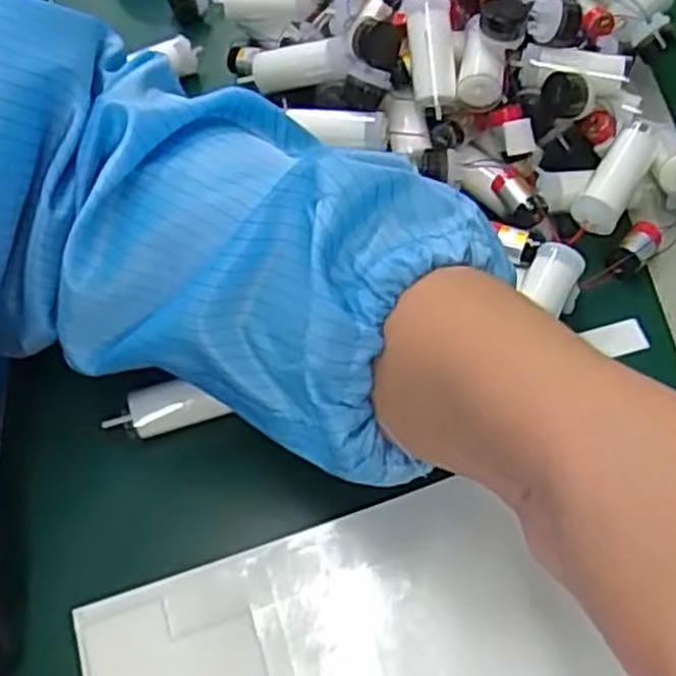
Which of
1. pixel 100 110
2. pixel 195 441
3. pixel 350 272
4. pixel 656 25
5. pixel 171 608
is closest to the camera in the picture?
pixel 350 272

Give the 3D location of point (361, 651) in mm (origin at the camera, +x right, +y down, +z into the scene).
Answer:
(9, 114, 304)

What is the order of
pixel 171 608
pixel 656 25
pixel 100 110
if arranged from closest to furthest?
pixel 100 110, pixel 171 608, pixel 656 25

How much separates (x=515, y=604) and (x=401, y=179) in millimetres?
165

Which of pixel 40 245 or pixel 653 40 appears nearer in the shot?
pixel 40 245

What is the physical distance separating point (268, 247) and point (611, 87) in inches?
8.70

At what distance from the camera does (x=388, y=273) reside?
227mm

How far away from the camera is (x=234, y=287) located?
254 millimetres

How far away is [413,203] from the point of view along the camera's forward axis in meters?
0.237

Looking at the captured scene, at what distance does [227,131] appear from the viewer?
0.295 m

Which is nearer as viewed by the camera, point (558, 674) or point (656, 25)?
point (558, 674)

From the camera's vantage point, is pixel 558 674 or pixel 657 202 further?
pixel 657 202

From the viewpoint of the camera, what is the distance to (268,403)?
0.275 meters

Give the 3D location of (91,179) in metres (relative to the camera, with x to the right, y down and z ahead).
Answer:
(-0.085, -0.055, 0.284)

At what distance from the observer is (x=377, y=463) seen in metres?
0.249

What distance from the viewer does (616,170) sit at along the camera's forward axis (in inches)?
14.27

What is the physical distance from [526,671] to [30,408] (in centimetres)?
22.2

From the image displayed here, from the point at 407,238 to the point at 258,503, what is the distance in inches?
6.59

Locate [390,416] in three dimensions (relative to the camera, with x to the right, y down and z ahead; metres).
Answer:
(0.016, 0.023, 0.241)

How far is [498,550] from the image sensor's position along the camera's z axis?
1.015 ft

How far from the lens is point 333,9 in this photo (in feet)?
1.319

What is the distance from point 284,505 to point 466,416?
0.161 m

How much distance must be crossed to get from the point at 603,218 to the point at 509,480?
0.186 metres
